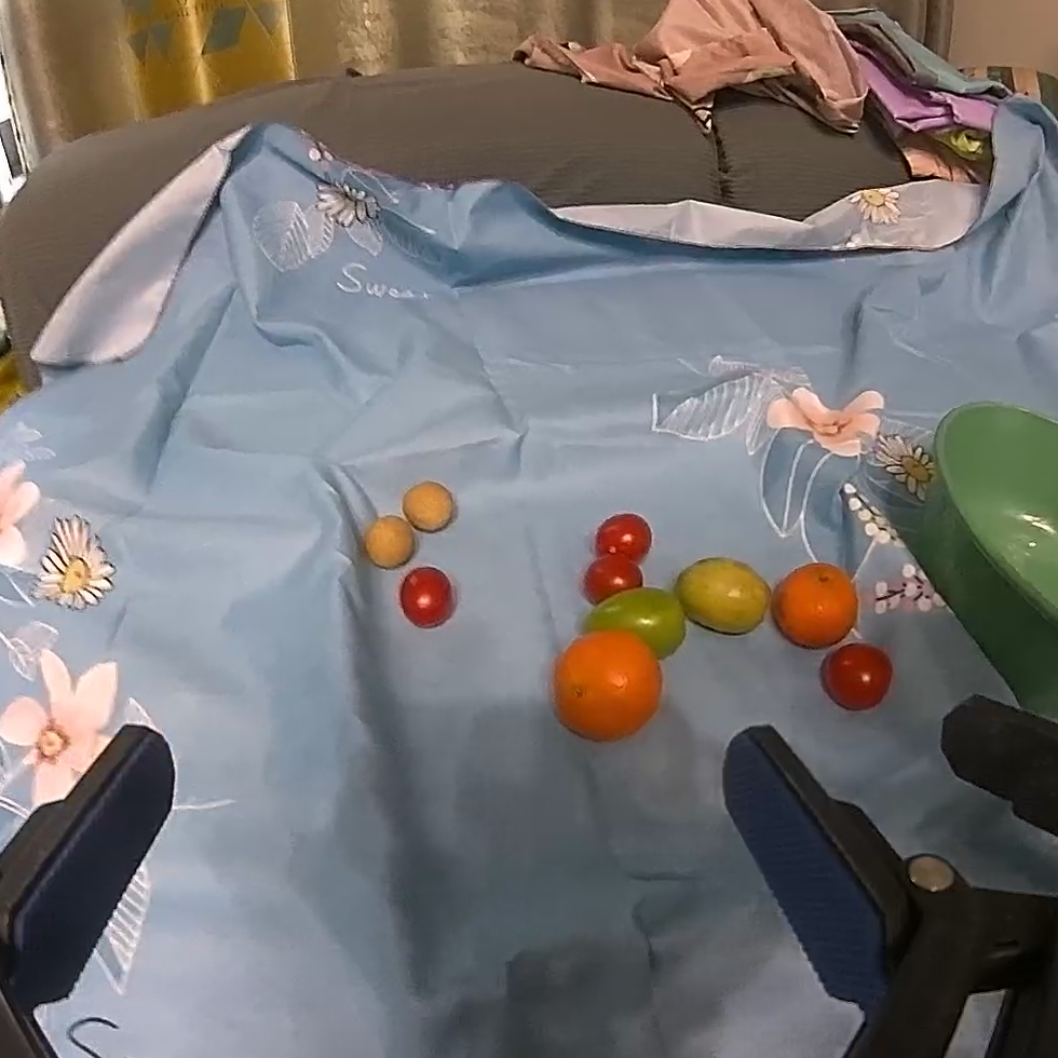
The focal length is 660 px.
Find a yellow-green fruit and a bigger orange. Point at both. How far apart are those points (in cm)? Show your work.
Yellow-green fruit: pixel (721, 595), depth ≈ 28.8 cm
Bigger orange: pixel (607, 683), depth ≈ 24.9 cm
Offset in the image plane ≈ 7.1 cm
Depth offset = 28.8 - 24.9 = 3.9 cm
Distance = √(offset in the image plane² + depth offset²) = √(7.1² + 3.9²) = 8.1 cm
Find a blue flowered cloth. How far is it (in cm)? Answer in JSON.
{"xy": [428, 965], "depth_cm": 20.2}
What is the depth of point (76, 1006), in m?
0.18
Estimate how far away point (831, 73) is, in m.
0.49
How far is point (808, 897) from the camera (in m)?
0.07
